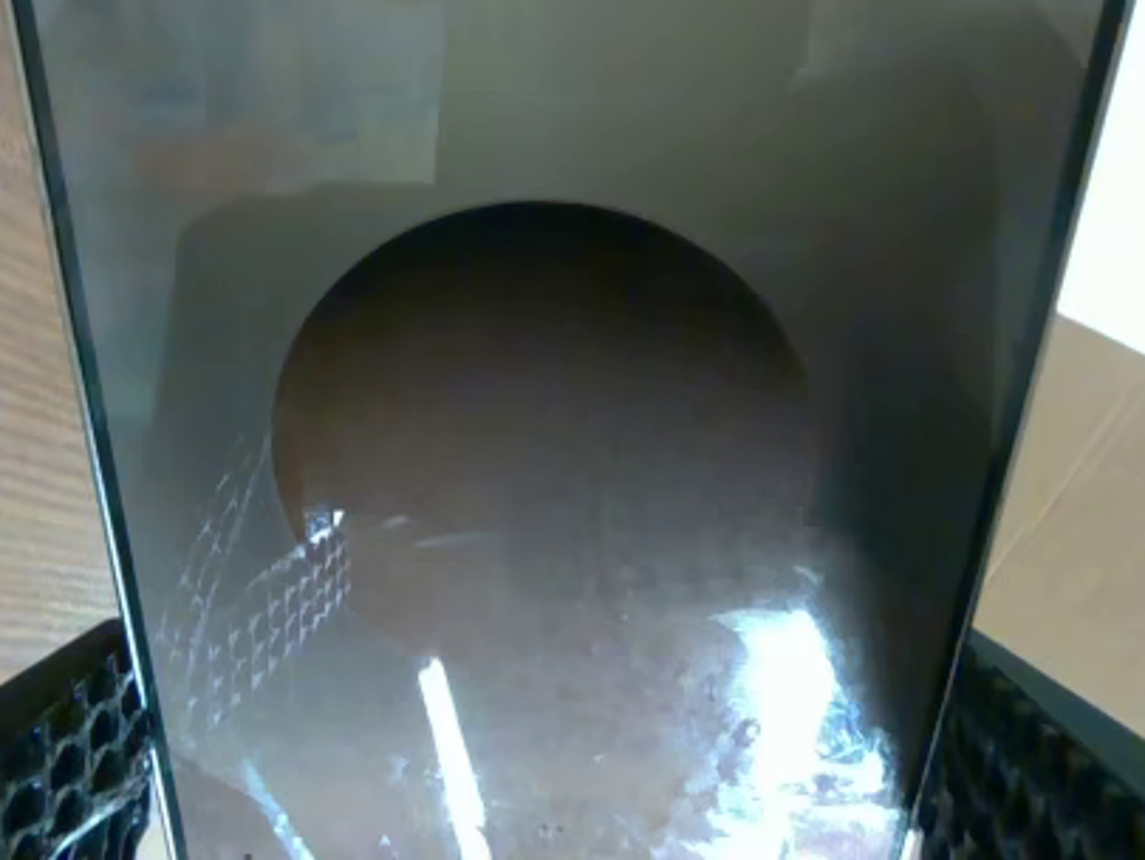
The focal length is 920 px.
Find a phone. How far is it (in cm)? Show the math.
Pixel: (566, 140)
Edges: (77, 349), (1038, 349)
Apparent size = 1038 − 77 = 961 px
True size ≈ 8.1 cm
Depth = focal length × true size / apparent size = 920 × 8.1 / 961 = 7.8 cm
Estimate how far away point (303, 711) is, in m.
0.092
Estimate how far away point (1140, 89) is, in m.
0.553
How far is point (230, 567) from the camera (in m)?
0.086
